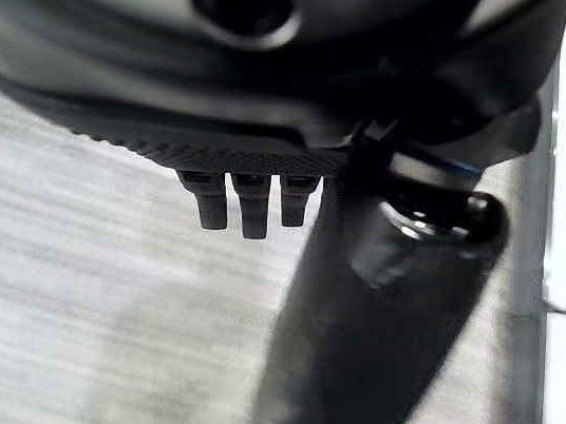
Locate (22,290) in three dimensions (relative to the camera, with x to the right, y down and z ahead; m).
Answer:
(-0.440, 0.134, 0.551)

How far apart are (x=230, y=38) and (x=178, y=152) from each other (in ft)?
0.106

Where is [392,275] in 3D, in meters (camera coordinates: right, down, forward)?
(0.021, 0.012, 0.061)

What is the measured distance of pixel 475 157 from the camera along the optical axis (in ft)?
0.198

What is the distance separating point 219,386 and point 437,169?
0.571 metres

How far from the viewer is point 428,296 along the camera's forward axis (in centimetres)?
6.1

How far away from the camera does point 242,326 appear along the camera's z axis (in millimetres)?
557

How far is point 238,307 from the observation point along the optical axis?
1.868ft

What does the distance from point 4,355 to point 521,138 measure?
0.716 metres

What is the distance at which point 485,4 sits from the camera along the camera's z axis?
39 millimetres

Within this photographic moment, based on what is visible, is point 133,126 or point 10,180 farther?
point 10,180

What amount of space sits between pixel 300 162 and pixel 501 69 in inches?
1.58

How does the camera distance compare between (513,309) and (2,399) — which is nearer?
(2,399)

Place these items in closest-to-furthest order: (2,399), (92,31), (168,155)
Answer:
(92,31) → (168,155) → (2,399)

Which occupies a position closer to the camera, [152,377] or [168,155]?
[168,155]

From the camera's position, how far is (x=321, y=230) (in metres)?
0.072

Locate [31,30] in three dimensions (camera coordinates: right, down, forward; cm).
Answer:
(-3.7, -2.7, 5.0)

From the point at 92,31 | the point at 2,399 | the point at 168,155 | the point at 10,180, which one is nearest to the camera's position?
the point at 92,31

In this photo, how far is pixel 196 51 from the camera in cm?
5.1

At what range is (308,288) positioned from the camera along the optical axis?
0.073 m

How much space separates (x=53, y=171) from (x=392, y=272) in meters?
0.728

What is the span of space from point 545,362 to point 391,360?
69.1 cm

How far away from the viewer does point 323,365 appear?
0.072 meters
